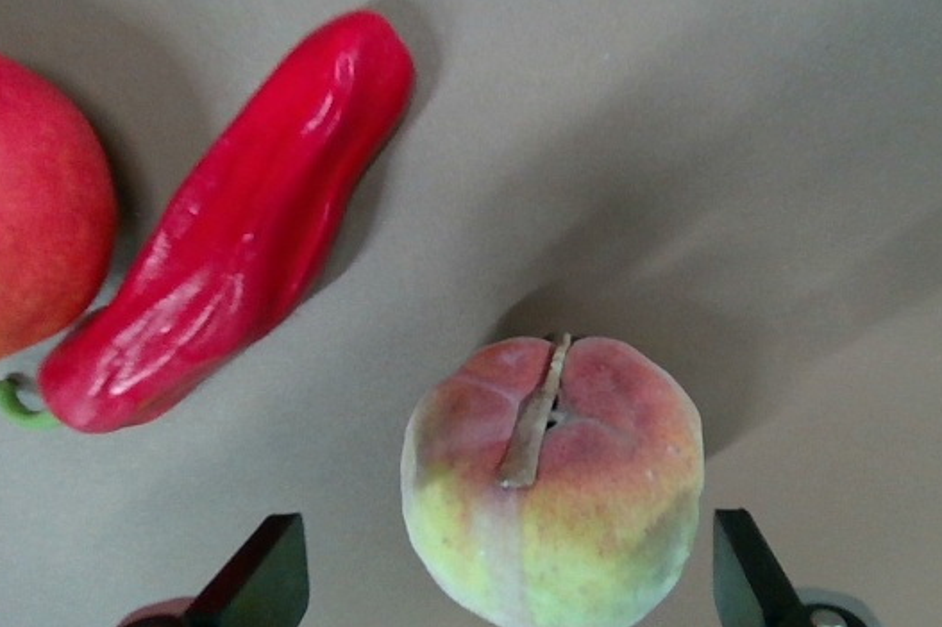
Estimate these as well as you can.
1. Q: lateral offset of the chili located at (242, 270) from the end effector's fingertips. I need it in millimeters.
left: 60
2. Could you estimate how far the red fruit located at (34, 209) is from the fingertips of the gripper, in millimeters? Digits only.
129
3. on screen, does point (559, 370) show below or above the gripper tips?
above
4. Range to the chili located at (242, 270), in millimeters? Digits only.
156
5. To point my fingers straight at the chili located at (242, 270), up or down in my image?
up
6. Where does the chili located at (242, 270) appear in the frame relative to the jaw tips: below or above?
above
